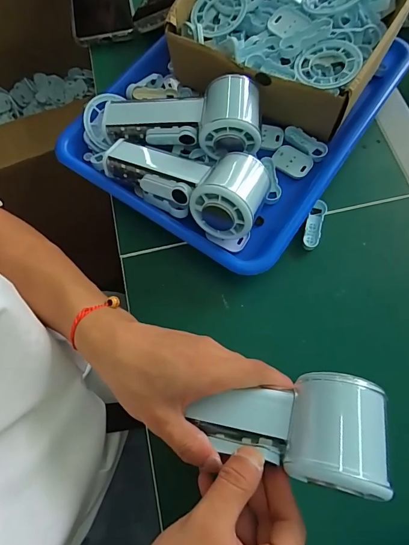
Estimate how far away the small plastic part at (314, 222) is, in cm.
32.9
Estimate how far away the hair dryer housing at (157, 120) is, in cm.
33.2
